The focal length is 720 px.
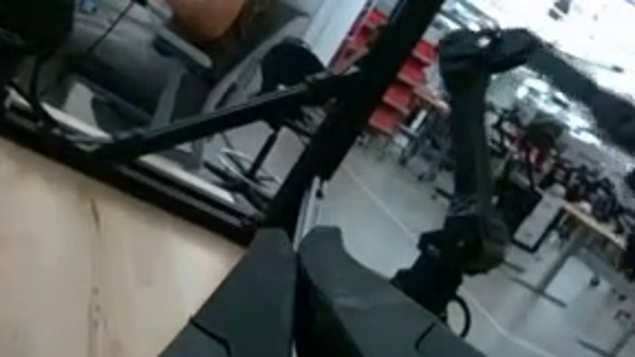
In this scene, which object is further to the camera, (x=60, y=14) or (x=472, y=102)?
(x=472, y=102)

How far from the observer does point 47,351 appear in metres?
0.439

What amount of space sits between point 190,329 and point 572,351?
16.442 feet

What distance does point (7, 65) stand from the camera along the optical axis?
68.8cm

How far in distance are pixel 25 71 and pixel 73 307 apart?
0.310m

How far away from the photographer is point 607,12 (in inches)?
182.79

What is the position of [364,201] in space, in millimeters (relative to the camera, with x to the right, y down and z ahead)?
(291, 144, 4699)

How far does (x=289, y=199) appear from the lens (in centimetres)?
83.6

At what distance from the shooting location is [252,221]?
2.798ft

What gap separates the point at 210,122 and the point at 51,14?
0.202 m

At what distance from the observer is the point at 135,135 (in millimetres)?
755

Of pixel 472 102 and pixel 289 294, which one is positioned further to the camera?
pixel 472 102

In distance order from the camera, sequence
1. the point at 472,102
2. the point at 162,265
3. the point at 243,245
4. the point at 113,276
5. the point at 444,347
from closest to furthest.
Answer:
1. the point at 444,347
2. the point at 113,276
3. the point at 162,265
4. the point at 243,245
5. the point at 472,102

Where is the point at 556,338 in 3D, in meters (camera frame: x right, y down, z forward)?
(1.478, 0.995, 4.729)

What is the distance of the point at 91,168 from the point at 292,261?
0.693 meters

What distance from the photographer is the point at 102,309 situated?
0.522 meters

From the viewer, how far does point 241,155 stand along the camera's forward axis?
4195mm

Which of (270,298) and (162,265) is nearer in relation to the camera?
(270,298)

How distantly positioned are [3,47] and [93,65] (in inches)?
78.87

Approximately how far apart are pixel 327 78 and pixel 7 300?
1.457ft

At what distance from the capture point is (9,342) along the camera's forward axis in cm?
42.2

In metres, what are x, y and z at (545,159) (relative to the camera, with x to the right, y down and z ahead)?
(1.430, -0.126, 4.737)

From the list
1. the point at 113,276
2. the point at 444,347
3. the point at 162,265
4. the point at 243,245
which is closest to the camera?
the point at 444,347
